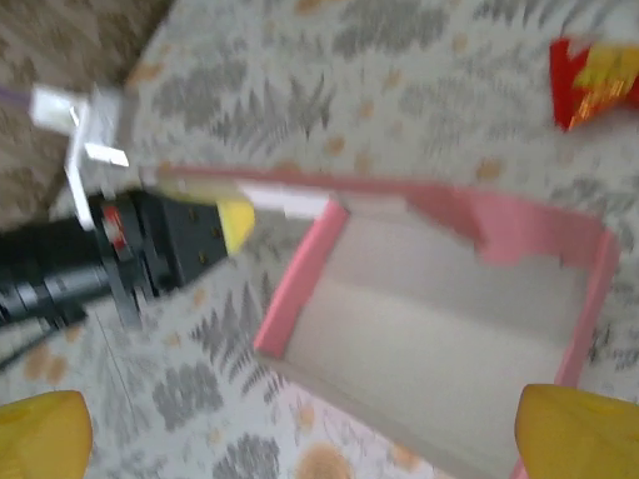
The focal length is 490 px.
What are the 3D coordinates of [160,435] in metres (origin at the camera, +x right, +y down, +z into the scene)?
(-0.129, 0.159, 0.392)

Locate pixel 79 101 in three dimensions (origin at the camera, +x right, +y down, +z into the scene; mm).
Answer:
(-129, -74, 253)

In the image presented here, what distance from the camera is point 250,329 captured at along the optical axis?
0.40 meters

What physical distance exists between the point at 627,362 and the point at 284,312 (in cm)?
21.3

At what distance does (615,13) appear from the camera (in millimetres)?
359

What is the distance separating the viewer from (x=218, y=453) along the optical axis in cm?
36.1

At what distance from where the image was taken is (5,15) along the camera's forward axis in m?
0.61

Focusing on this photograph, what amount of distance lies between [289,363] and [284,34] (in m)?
0.37

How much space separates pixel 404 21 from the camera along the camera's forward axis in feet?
1.51

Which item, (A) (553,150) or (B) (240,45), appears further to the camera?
(B) (240,45)

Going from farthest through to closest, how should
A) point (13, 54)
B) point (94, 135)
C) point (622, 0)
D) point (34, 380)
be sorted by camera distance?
point (13, 54) → point (34, 380) → point (622, 0) → point (94, 135)

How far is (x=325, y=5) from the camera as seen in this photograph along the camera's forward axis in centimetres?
53.1

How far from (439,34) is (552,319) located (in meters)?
0.27

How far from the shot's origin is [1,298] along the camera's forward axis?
24.8 cm

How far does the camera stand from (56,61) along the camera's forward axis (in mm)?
672

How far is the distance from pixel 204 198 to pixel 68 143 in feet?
1.75

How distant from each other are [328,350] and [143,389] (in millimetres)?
181

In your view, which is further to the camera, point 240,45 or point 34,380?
point 240,45

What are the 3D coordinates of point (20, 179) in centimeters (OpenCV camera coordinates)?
(-42.2, -8.4, 66.4)

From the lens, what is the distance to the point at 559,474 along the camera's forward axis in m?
0.08

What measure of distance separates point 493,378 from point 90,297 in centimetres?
23.9

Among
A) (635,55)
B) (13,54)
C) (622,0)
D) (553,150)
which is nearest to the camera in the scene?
(635,55)

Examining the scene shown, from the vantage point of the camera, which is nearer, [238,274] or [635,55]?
[635,55]
